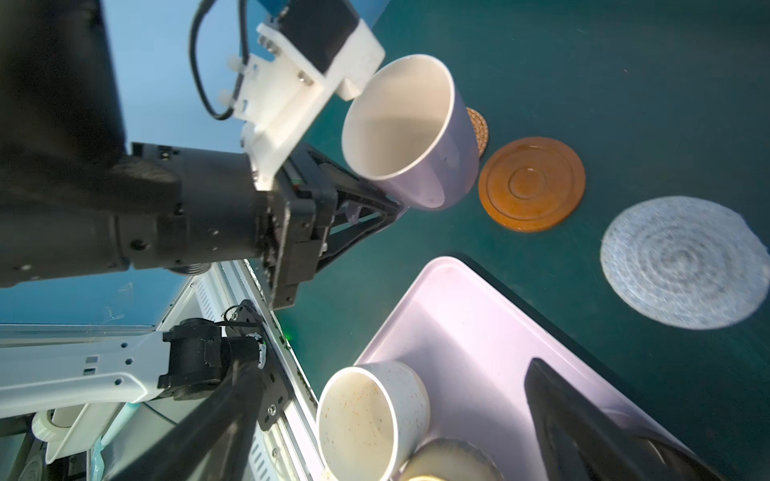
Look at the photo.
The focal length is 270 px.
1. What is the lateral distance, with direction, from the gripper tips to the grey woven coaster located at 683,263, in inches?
Right 10.2in.
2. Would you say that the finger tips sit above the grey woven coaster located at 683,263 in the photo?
No.
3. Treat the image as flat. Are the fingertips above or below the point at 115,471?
Above.
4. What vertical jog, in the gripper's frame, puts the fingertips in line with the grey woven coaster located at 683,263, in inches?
Down 1.9in.
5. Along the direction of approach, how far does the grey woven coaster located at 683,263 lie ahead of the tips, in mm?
130mm.
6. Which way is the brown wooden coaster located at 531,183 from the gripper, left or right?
Right.
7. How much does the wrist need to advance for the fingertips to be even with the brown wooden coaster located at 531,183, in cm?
23.6cm.
